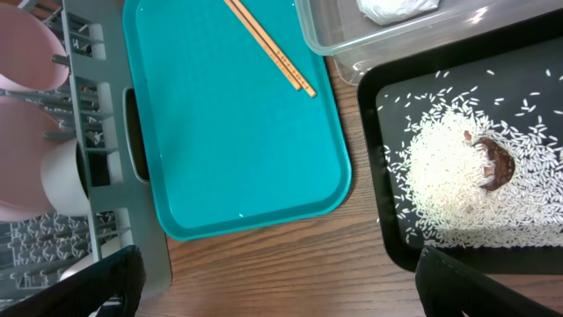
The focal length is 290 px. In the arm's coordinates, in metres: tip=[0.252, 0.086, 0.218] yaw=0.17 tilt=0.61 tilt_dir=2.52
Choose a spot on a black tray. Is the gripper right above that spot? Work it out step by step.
Black tray: pixel (516, 260)
Spot straight below the gripper: (374, 191)
Offset right in the image ≈ 0.115 m
Offset up in the image ≈ -0.051 m
Image right, in the arm's axes = (cos(yaw), sin(yaw)) = (cos(0.17), sin(0.17)) = (0.986, 0.169)
Image up, in the arm's axes = (-sin(yaw), cos(yaw)) = (-0.169, 0.986)
Move = offset right * image right + offset up * image up = 0.115 * (0.986, 0.169) + (-0.051) * (-0.169, 0.986) = (0.122, -0.031) m
Goal = tip + move = (0.252, 0.086) + (0.122, -0.031) = (0.374, 0.055) m
Distance to move = sqrt(0.122^2 + (-0.031)^2) = 0.126 m
Lined up (within 0.02 m)? 0.126 >= 0.02, so no
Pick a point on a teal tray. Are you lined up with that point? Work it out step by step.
Teal tray: pixel (249, 162)
Spot straight below the gripper: (374, 191)
Offset right in the image ≈ -0.158 m
Offset up in the image ≈ 0.025 m
Image right, in the arm's axes = (cos(yaw), sin(yaw)) = (cos(0.17), sin(0.17)) = (0.986, 0.169)
Image up, in the arm's axes = (-sin(yaw), cos(yaw)) = (-0.169, 0.986)
Move = offset right * image right + offset up * image up = -0.158 * (0.986, 0.169) + 0.025 * (-0.169, 0.986) = (-0.160, -0.002) m
Goal = tip + move = (0.252, 0.086) + (-0.160, -0.002) = (0.092, 0.084) m
Distance to move = sqrt((-0.160)^2 + (-0.002)^2) = 0.160 m
Lined up (within 0.02 m)? 0.160 >= 0.02, so no
